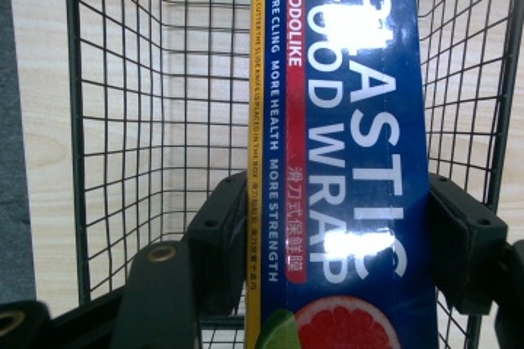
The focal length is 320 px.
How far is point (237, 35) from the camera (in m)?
0.172
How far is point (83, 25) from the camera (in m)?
0.167
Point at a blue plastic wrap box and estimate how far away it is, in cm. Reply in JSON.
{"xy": [344, 175], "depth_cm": 7.1}
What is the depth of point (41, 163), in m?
0.177
